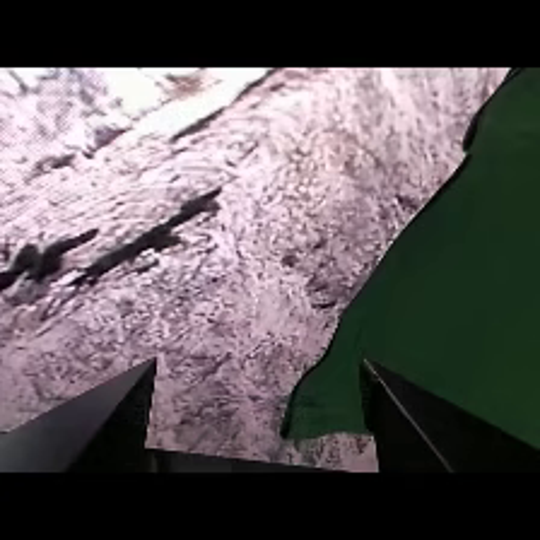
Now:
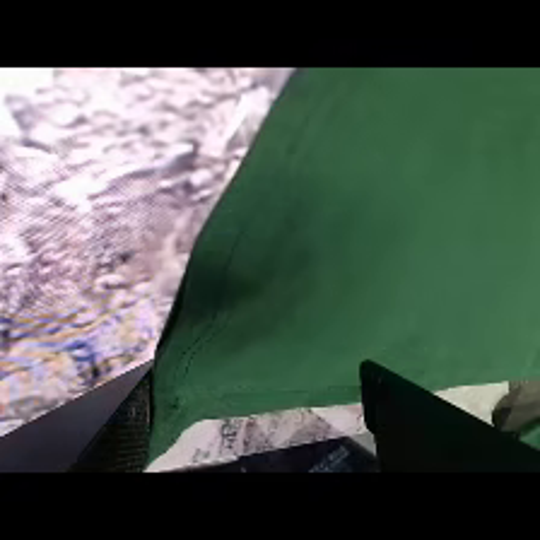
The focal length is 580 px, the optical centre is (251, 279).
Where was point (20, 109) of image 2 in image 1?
[240, 236]
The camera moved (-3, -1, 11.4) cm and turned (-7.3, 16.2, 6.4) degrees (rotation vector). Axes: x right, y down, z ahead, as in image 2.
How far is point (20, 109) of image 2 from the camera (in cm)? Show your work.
Match in image 1: (240, 236)
Lens distortion: small
Without the rotation = (240, 236) rotated by (7.3, -16.2, -6.4) degrees = (59, 167)
Disparity in y = 167 - 109 = 58 px
Pixels from centre = 167 - 279 = -112 px
Depth = (focal length * move down - pixels from centre * move ahead) / disparity = (580 * (-1) - (-112) * 11.4) / 58 = (-580 - (-1276.8)) / 58 = 696.8 / 58 = 12.0 cm
